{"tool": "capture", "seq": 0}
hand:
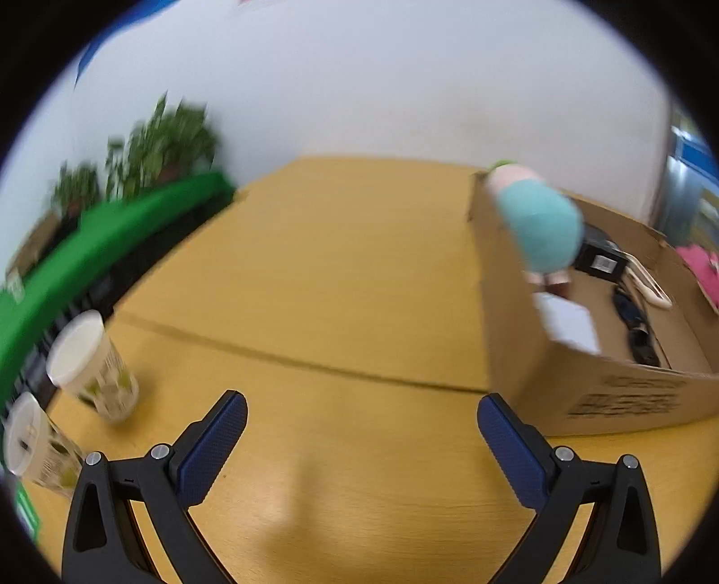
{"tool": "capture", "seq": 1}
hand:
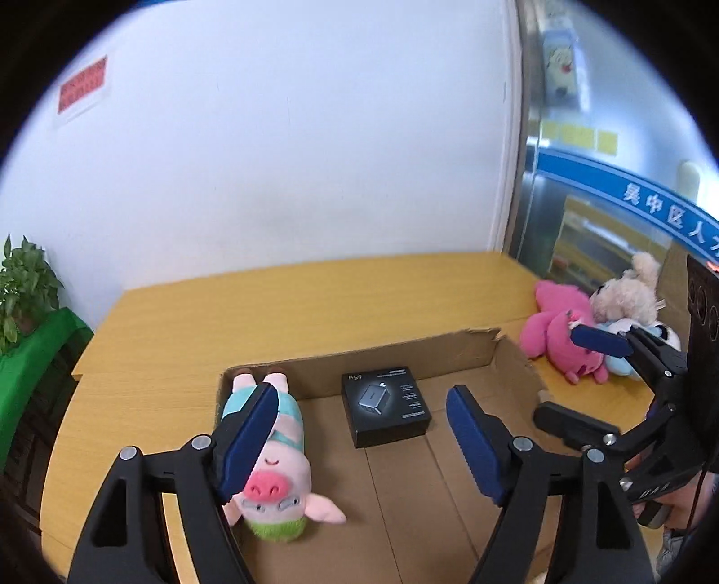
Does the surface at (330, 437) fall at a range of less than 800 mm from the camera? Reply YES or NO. YES.
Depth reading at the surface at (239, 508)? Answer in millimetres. About 202 mm.
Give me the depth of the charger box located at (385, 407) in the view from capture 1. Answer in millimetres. About 331 mm.
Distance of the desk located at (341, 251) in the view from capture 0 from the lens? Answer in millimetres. About 305 mm.
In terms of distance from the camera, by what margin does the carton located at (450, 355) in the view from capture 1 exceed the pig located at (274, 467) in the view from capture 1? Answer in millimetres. About 217 mm.
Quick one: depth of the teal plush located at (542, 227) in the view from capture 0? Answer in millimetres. About 205 mm.
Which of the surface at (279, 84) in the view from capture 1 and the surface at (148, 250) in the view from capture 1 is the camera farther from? The surface at (148, 250) in the view from capture 1.
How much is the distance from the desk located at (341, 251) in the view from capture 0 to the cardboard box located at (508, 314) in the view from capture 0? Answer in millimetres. About 197 mm.
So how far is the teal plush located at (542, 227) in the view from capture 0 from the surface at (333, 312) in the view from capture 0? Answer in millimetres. About 206 mm.
